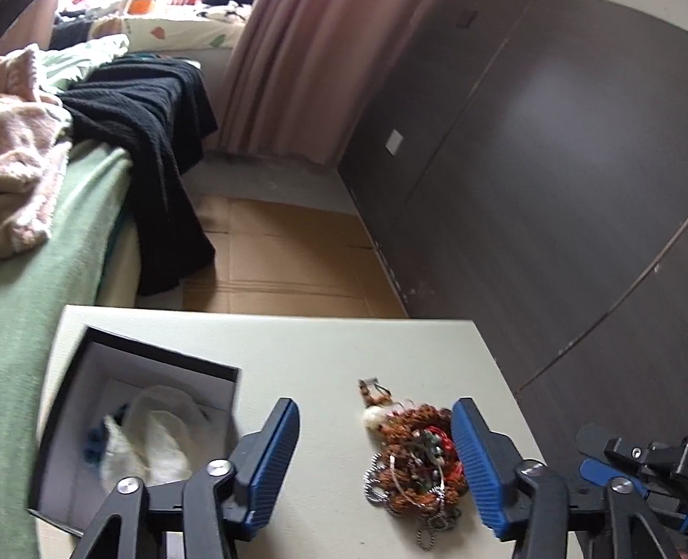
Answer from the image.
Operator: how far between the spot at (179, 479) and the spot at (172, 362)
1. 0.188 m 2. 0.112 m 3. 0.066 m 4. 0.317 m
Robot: 3.
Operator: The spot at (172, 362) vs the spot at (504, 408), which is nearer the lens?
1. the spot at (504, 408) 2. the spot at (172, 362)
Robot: 2.
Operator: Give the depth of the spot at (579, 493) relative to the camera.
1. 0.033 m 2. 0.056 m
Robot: 2.
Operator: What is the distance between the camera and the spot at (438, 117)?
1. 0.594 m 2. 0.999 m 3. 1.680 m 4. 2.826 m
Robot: 2.
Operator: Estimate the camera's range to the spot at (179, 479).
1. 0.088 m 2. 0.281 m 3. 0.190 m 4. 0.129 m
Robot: 4.
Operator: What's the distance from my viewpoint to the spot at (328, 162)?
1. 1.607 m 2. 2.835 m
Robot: 1.
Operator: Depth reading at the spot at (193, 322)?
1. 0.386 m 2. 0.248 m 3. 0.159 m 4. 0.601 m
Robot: 2.
